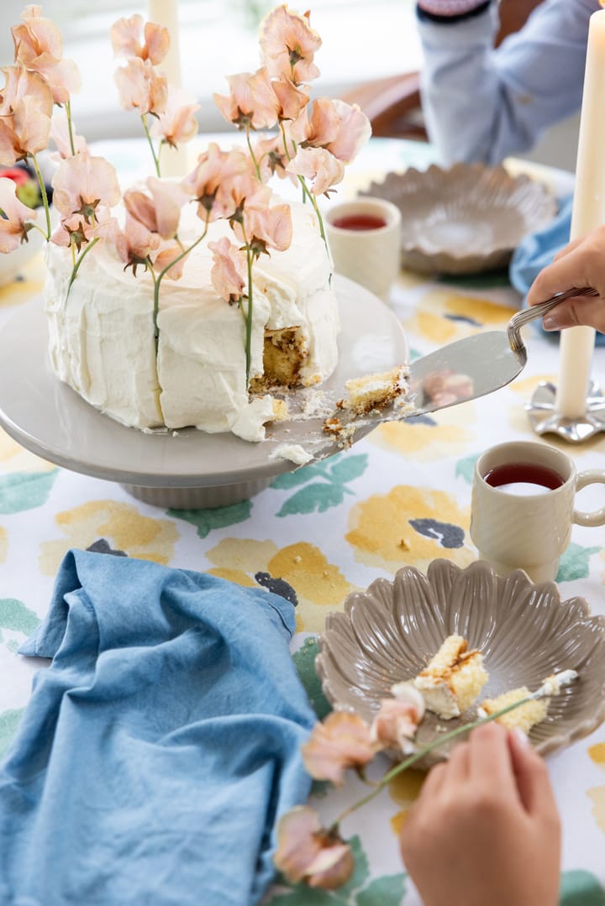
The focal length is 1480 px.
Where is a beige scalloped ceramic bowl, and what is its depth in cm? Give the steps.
Pixel: (464, 216)
Opposite edges: (364, 194), (556, 210)
Size in pixels = sqrt((556 - 364)^2 + (210 - 194)^2) = 193 px
Actual size: about 17.2 cm
Depth = focal length * actual size / size in pixels = 1480 * 17.2 / 193 = 131.9 cm
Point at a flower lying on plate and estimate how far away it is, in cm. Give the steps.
Pixel: (355, 751)
Opposite edges: (274, 857), (570, 669)
Size in pixels = sqrt((570 - 274)^2 + (857 - 669)^2) = 351 px
Actual size: about 17.9 cm
Depth = focal length * actual size / size in pixels = 1480 * 17.9 / 351 = 75.5 cm
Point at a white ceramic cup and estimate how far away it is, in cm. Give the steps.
Pixel: (366, 243)
Opposite edges: (353, 201), (384, 301)
Size in pixels = sqrt((384 - 353)^2 + (301 - 201)^2) = 105 px
Actual size: about 8.4 cm
Depth = focal length * actual size / size in pixels = 1480 * 8.4 / 105 = 118.4 cm
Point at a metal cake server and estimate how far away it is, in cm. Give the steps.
Pixel: (448, 363)
Opposite edges: (312, 453), (597, 293)
Size in pixels = sqrt((597 - 312)^2 + (453 - 293)^2) = 327 px
Actual size: about 21.3 cm
Depth = focal length * actual size / size in pixels = 1480 * 21.3 / 327 = 96.4 cm
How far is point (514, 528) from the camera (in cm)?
90.7
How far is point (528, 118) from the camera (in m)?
1.519
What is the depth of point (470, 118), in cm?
148.9
